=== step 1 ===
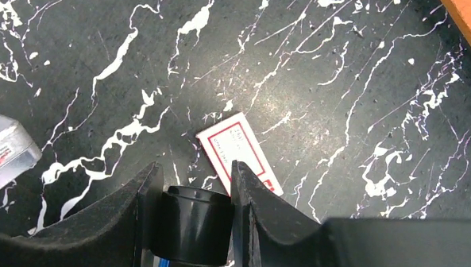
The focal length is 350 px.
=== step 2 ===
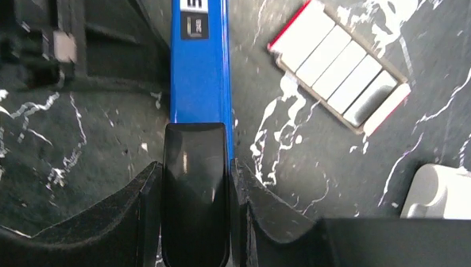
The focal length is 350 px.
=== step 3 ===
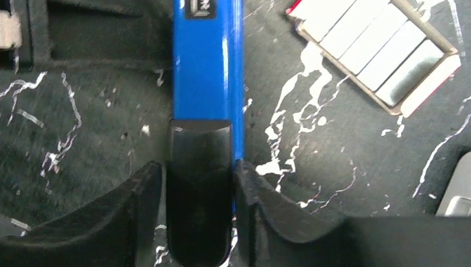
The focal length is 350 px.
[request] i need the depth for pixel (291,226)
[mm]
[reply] 76 mm.
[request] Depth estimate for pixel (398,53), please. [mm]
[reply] 175 mm.
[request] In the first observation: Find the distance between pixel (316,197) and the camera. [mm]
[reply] 277 mm.
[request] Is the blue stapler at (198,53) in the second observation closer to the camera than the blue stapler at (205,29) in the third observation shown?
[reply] No.
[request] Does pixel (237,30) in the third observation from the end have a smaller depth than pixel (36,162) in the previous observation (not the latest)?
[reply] No.
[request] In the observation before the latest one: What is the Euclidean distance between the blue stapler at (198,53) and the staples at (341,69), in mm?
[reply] 91 mm.
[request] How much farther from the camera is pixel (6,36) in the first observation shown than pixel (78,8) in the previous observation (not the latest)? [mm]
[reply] 127 mm.
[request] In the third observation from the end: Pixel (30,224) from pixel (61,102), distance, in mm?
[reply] 100 mm.
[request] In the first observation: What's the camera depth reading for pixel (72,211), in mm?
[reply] 263 mm.
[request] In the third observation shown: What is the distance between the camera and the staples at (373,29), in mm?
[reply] 172 mm.
